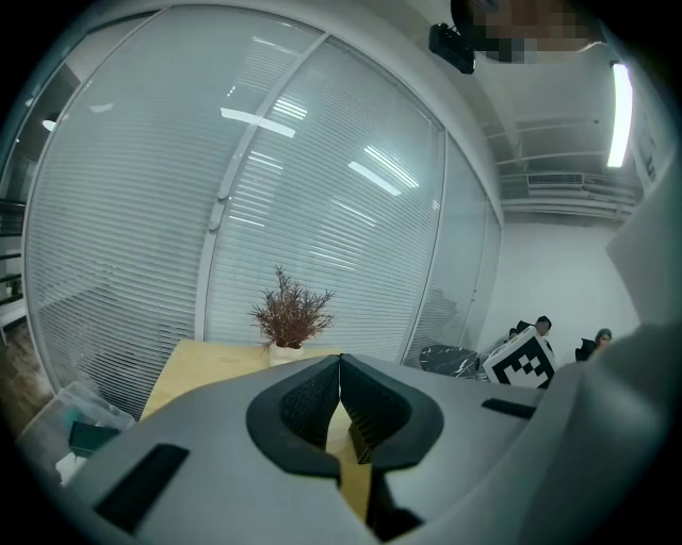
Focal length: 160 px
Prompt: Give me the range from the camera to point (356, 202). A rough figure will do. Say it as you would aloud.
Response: sixty-six centimetres

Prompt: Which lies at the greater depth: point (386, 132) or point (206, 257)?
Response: point (386, 132)

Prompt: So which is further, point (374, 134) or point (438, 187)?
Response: point (438, 187)

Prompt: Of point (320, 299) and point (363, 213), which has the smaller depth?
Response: point (320, 299)

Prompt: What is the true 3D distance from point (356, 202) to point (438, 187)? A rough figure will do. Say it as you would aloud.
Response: seventy-four centimetres

